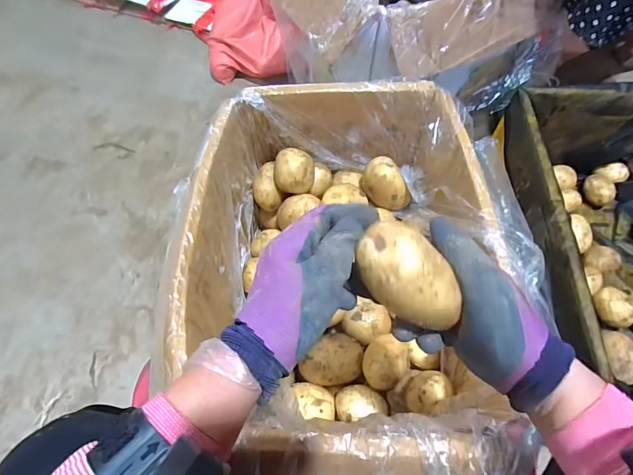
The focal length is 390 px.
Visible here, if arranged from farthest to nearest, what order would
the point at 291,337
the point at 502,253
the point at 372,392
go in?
the point at 372,392
the point at 502,253
the point at 291,337

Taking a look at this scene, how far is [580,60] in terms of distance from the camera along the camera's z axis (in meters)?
1.152

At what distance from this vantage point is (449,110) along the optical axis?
548 mm

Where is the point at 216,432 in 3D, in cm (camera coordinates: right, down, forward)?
(-6.0, 11.8, 23.7)

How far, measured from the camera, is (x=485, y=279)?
27.1 cm

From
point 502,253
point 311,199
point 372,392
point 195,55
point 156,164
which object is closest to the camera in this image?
point 502,253

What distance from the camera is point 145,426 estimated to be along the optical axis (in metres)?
0.229

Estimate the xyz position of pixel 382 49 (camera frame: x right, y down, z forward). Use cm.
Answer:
(12.4, -35.4, 73.6)

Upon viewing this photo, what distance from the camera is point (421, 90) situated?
22.59 inches

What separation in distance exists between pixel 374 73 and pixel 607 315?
649 mm

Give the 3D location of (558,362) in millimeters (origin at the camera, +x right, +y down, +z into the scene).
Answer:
(164, 85, 264)

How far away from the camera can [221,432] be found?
23.9 centimetres

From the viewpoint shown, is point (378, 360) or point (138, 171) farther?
point (138, 171)

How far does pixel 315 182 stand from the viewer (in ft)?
2.267

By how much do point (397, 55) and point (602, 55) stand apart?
82.0 centimetres

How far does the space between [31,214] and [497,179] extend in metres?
1.008

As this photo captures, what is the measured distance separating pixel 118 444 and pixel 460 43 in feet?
2.592

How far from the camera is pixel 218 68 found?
111.0 centimetres

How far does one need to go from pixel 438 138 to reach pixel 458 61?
0.912 feet

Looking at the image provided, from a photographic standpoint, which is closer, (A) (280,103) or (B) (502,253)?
(B) (502,253)

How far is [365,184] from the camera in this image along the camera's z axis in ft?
2.198

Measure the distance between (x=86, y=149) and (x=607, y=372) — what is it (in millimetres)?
1187
